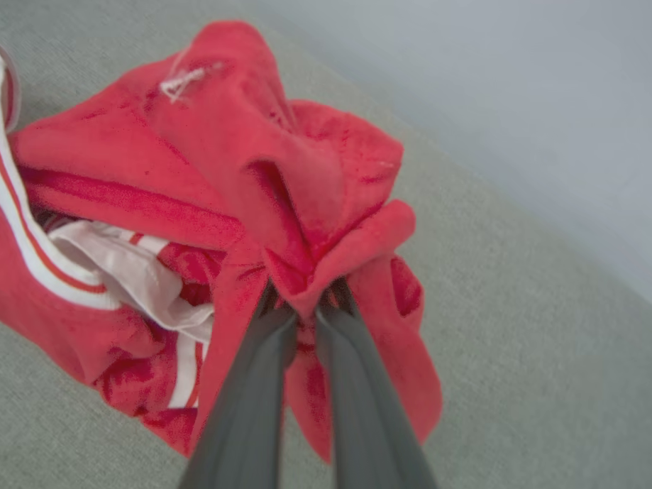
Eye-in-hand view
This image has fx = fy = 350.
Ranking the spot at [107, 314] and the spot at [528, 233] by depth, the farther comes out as the spot at [528, 233].
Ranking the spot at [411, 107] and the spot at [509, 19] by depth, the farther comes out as the spot at [411, 107].
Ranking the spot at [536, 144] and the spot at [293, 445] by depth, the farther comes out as the spot at [536, 144].
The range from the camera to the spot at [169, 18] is 0.267 m.
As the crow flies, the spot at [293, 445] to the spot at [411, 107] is 0.410 m.
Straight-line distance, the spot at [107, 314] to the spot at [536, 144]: 0.438 m.
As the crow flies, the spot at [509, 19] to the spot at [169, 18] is 0.298 m.
